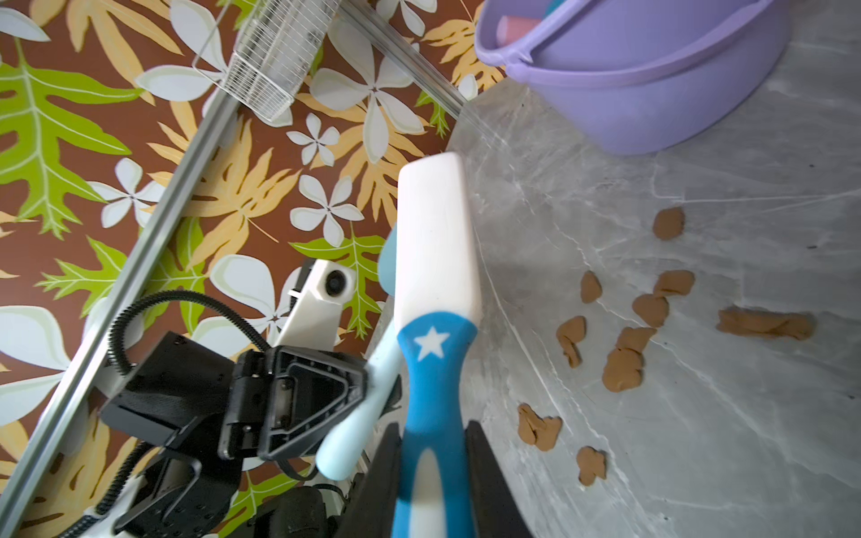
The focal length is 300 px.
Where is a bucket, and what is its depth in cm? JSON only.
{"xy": [644, 70], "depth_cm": 19.9}
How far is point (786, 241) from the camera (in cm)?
20.0
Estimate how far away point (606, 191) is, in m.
0.32
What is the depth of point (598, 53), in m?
0.21
